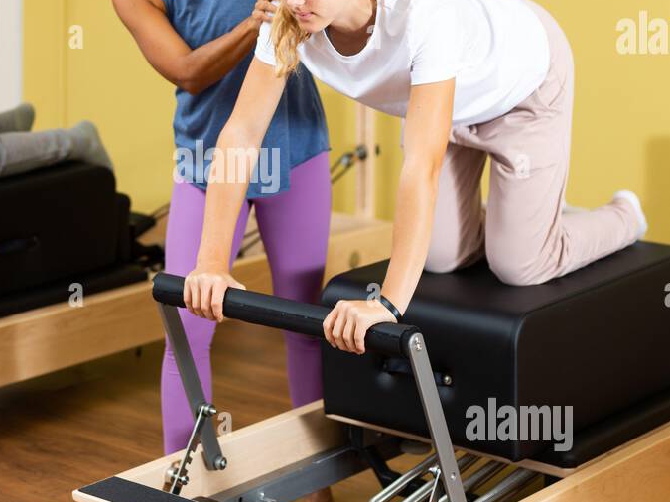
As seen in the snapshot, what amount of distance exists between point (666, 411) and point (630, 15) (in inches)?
58.6

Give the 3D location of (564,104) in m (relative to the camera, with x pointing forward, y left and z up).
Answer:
(2.49, -0.38, 0.24)

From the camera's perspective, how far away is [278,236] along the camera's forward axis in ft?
8.70

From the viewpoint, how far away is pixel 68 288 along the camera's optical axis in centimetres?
331

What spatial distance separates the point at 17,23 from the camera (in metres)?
4.98

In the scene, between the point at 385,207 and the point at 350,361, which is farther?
the point at 385,207

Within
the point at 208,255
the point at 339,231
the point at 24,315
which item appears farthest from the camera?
the point at 339,231

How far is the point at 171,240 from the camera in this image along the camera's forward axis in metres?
2.61

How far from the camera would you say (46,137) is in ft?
11.1

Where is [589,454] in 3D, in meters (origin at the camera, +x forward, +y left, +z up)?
(2.36, -0.39, -0.32)

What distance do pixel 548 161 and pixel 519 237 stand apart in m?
0.14

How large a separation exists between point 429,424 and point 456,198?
607 millimetres

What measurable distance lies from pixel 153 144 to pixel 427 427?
267 centimetres

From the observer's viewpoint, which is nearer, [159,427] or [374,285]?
[374,285]

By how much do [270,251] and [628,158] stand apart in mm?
1462

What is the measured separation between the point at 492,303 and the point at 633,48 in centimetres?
164

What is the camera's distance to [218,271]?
2.15 m

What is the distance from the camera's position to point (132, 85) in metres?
4.75

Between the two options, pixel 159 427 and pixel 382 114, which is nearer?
pixel 159 427

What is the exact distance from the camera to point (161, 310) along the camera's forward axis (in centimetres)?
223

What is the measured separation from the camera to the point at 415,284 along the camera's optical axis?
80.7 inches

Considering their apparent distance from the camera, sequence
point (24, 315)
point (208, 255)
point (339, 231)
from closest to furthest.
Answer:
point (208, 255)
point (24, 315)
point (339, 231)

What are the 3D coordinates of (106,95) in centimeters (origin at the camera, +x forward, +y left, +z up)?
(483, 74, 50)
